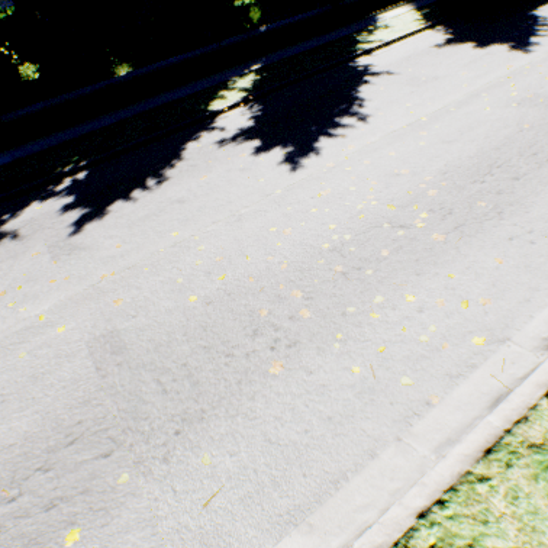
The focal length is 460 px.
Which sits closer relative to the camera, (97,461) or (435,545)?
(435,545)

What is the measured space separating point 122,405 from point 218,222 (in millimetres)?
3000

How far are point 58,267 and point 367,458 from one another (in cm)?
509

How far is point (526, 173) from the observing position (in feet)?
19.9

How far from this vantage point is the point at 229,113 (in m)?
10.5

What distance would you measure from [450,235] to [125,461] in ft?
13.4

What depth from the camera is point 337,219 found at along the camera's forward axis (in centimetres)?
618

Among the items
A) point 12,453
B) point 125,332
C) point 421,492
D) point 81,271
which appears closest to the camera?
point 421,492

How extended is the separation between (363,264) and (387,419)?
1.95 metres

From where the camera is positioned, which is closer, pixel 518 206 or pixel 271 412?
pixel 271 412

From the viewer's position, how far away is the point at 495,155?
6.57 meters

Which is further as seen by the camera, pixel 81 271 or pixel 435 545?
pixel 81 271

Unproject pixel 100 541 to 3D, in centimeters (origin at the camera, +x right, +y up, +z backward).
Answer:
(-125, -189, -371)

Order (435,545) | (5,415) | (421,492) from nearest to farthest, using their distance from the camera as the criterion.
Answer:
1. (435,545)
2. (421,492)
3. (5,415)

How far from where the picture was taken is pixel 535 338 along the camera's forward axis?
415 centimetres

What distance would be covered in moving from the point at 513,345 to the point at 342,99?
7146 millimetres

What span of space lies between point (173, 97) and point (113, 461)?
10.4m

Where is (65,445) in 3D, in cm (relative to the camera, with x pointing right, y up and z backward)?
(-183, -147, -441)

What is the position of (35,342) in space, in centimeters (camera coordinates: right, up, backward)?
(-274, -74, -558)

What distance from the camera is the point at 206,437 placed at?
13.6 ft

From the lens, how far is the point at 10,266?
710 centimetres

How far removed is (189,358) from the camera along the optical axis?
16.0ft

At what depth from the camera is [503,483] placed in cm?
325
